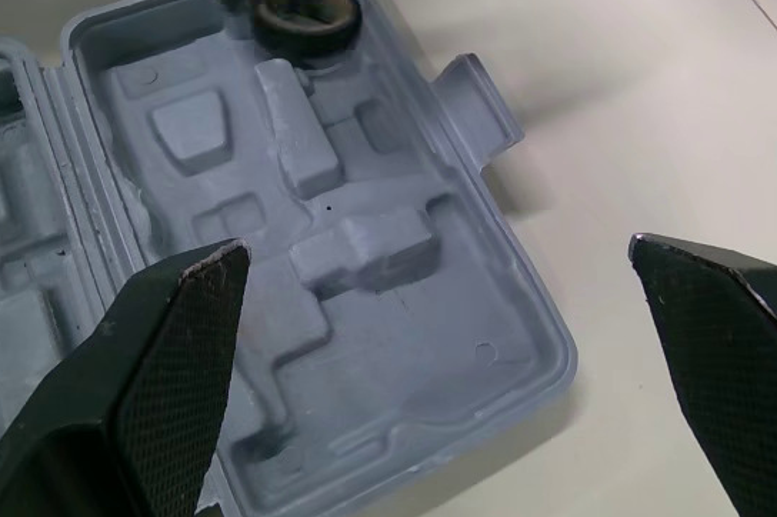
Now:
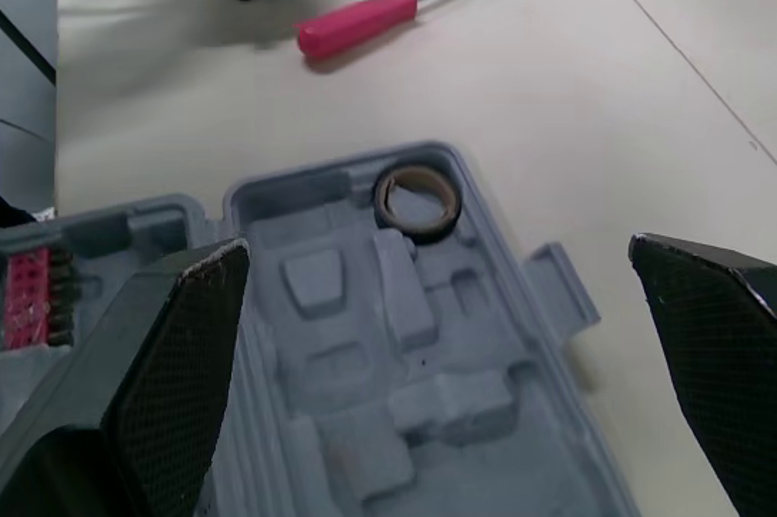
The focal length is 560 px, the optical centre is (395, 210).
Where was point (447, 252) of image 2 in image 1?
[347, 79]
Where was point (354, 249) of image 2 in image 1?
[237, 88]
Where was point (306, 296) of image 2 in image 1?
[183, 148]
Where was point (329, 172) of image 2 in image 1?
out of view
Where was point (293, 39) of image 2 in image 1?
out of view
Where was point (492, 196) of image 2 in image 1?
[397, 12]
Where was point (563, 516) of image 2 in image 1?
[492, 348]
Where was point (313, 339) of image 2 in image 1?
[197, 196]
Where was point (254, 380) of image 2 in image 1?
[127, 250]
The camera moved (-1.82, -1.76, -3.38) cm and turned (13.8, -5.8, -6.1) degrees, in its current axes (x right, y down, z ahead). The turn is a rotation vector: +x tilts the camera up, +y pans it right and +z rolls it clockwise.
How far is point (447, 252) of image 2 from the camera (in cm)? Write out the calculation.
Same point in image 1: (347, 79)
Lens distortion: small
With the camera's turn undone = (347, 79) rotated by (-13.8, 5.8, 6.1) degrees = (411, 215)
Disparity in y = 215 - 252 = -37 px
Pixels from centre = 215 - 210 = 5 px
Depth = (focal length × move down - pixels from centre × move ahead) / disparity = (560 × (-1.76) - 5 × (-3.38)) / (-37) = (-985.6 - (-16.9)) / (-37) = -968.7 / (-37) = 26.2 cm
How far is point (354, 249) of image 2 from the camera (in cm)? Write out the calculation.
Same point in image 1: (237, 88)
Lens distortion: small
With the camera's turn undone = (237, 88) rotated by (-13.8, 5.8, 6.1) degrees = (306, 213)
Disparity in x = 306 - 354 = -48 px
Pixels from centre = 306 - 395 = -89 px
Depth = (focal length × move right - pixels from centre × move ahead) / disparity = (560 × (-1.82) - (-89) × (-3.38)) / (-48) = (-1019.2 - 300.82) / (-48) = -1320.02 / (-48) = 27.5 cm
